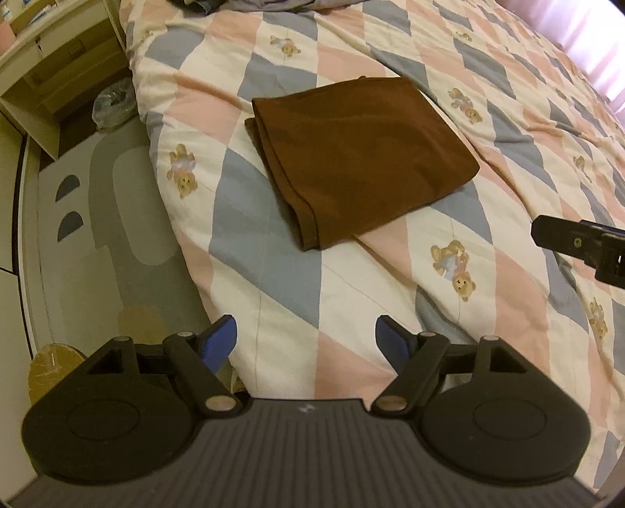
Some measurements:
[request] Distance of the spot at (x=280, y=176) from the lens?
[reply] roughly 31.8 centimetres
[request] What is the depth separation between the checked quilt at (x=273, y=265) and the floor mat at (x=101, y=219), the farther of the two?
[reply] roughly 60.6 centimetres
[request] Estimate depth: the spot at (x=427, y=241).
[reply] roughly 32.6 centimetres
[request] what depth is the spot at (x=156, y=127) at
[reply] roughly 38.0 centimetres
